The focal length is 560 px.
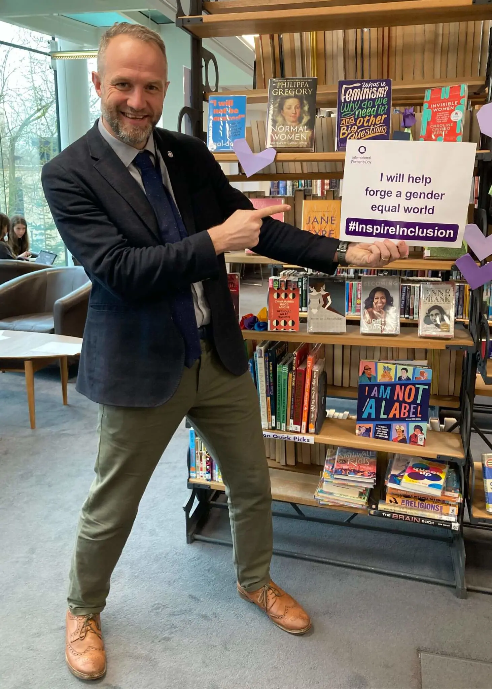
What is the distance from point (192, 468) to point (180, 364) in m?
0.94

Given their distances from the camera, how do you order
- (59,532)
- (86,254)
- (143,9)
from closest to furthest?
1. (86,254)
2. (59,532)
3. (143,9)

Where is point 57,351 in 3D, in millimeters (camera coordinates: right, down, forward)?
(-1242, 48, 3678)

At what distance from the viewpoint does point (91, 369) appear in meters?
1.60

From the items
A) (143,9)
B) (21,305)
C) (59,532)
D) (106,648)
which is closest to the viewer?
(106,648)

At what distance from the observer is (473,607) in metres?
2.03

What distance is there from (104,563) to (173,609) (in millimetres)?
446

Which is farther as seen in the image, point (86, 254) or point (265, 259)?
point (265, 259)

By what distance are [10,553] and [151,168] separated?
174 cm

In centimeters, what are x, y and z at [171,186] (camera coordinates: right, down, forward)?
(-21, -46, 162)

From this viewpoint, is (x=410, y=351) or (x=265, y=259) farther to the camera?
(x=410, y=351)

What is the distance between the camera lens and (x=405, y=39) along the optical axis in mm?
2004

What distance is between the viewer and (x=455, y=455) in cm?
205

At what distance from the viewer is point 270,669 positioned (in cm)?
175

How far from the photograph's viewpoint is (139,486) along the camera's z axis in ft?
5.49

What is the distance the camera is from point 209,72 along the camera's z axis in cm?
761

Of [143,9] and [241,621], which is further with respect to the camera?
[143,9]

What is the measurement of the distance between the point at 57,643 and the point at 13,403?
2575mm

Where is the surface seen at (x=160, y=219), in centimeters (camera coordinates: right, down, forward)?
(-23, -34, 153)

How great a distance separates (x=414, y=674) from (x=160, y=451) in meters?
1.05

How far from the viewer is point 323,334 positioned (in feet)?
6.88

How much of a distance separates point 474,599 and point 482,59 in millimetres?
1976

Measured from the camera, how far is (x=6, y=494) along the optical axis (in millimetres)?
2836
